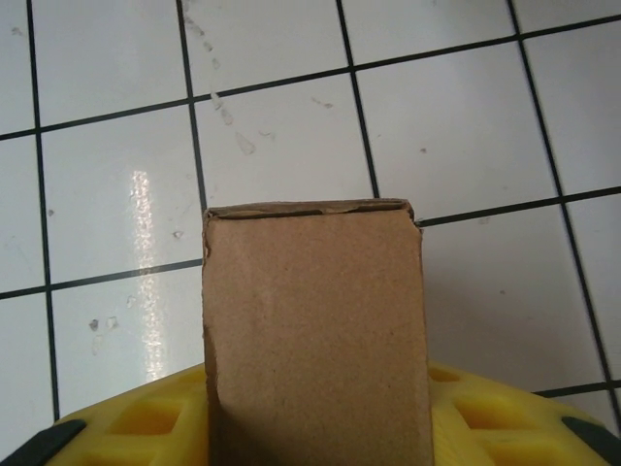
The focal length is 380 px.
Depth estimate for the surface at x=140, y=240, please.
Depth: 22.6 centimetres.
Estimate the real-world distance between the surface at x=398, y=391 and the surface at x=140, y=240.
approx 19.8 centimetres
How much distance separates the camera from the surface at x=388, y=185?
Looks like 21.9 centimetres.
depth of the surface at x=398, y=391
It's roughly 6.8 centimetres from the lens.
How far is the surface at x=71, y=42 from me, looking through this camera?
Roughly 24.6 centimetres from the viewpoint.
